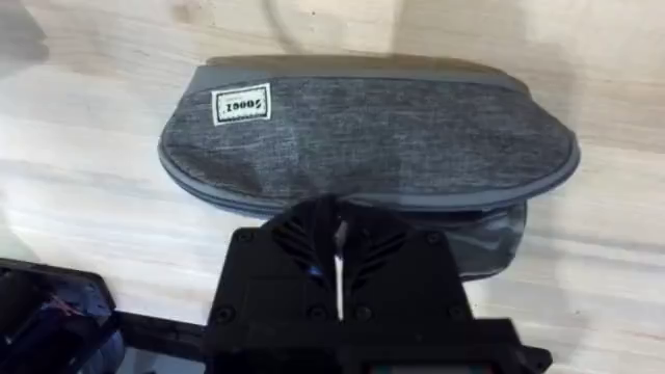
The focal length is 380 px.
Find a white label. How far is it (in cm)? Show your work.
Position in the image: (239, 106)
Edge pixels: (239, 88), (243, 121)
Size in the image = √((243 - 239)² + (121 - 88)²) = 33 px
Actual size ≈ 2.0 cm
Distance = focal length · actual size / size in the image = 380 · 2.0 / 33 = 23.0 cm
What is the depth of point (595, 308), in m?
0.352
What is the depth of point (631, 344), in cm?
37.8
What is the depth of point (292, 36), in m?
0.236
